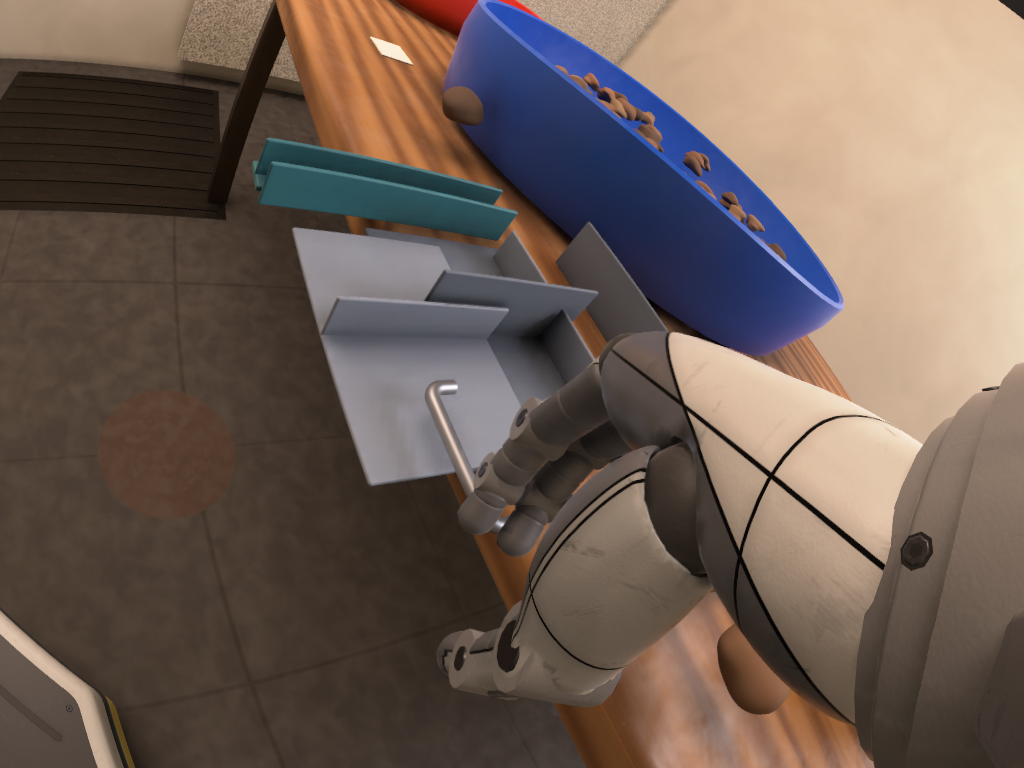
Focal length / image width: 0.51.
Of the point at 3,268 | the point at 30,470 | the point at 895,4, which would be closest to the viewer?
the point at 30,470

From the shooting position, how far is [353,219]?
421 mm

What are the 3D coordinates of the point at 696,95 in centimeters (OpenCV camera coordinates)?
(85.7, -133.9, 209.2)

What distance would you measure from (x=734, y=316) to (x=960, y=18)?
2.078 m

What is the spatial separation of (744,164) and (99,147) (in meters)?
2.391

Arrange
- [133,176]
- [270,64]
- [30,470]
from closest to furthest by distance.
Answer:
[30,470]
[270,64]
[133,176]

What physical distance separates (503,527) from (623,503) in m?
0.122

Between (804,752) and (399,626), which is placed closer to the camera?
(804,752)

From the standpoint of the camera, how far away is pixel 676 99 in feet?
7.127

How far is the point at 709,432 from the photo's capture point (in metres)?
0.080

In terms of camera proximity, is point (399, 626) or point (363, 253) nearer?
point (363, 253)

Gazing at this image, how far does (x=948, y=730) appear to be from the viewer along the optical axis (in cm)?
2.8

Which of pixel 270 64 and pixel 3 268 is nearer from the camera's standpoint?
pixel 3 268

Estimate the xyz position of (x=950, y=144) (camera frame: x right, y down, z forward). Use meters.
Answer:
(1.602, -0.875, 1.311)

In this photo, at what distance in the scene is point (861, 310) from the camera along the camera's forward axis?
5.438 feet

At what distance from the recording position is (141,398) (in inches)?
34.00

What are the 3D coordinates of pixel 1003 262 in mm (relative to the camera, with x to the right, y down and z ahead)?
(1700, -420, 1225)

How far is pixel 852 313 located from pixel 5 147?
9.442 ft

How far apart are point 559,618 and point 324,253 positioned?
0.290 metres

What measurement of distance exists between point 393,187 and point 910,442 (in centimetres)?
36.7

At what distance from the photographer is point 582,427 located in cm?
16.1

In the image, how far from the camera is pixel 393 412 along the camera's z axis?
0.895 feet

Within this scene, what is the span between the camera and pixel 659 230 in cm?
49.3
